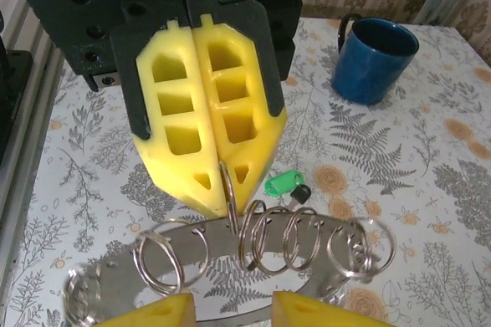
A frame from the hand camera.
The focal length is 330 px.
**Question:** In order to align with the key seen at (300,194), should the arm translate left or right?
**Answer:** right

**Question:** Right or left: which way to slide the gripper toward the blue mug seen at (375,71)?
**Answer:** right

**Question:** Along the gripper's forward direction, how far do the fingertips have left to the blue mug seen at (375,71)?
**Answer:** 36.5 cm

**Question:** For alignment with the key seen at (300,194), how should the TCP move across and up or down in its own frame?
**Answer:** right: 7.9 cm, then down: 9.1 cm

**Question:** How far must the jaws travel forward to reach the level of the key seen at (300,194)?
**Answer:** 25.1 cm

